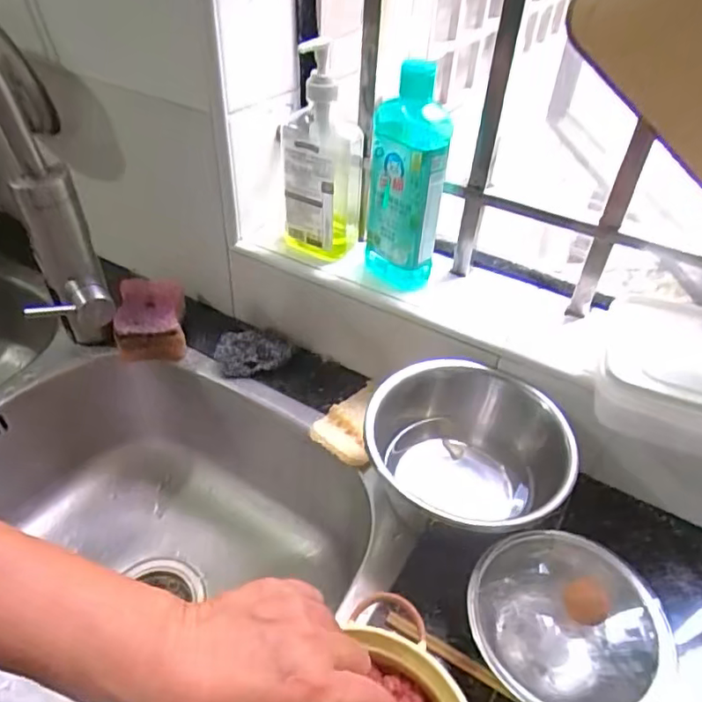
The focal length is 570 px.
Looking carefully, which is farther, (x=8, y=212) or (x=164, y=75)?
(x=8, y=212)

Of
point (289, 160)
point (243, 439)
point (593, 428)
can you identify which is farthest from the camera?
point (243, 439)

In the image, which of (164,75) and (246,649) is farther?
(164,75)

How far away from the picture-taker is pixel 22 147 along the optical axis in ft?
1.745

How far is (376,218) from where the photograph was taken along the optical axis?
57.3 cm

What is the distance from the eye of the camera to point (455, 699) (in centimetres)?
33.6

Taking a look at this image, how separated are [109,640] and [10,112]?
1.501ft

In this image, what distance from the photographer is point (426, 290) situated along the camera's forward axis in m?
0.595

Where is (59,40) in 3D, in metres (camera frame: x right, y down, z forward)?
(-0.318, -0.339, 0.625)

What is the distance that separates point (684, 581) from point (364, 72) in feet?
1.850

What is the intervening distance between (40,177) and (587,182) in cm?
106.4

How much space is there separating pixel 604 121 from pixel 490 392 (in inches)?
32.96

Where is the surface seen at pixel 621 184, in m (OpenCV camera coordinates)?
(0.234, -0.144, 0.490)

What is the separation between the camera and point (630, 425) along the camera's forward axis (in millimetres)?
458

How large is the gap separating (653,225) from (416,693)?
1.655 feet

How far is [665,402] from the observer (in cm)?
42.1

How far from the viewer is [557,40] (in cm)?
198.3

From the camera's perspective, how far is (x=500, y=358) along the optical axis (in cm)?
53.4

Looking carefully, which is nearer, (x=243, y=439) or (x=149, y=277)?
(x=243, y=439)

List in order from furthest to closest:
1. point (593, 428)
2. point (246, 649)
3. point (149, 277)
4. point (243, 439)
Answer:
point (149, 277) > point (243, 439) > point (593, 428) > point (246, 649)

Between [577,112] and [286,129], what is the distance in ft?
2.408

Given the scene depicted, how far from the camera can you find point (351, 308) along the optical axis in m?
0.607

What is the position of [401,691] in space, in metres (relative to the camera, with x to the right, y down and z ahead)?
(0.032, 0.214, 0.358)
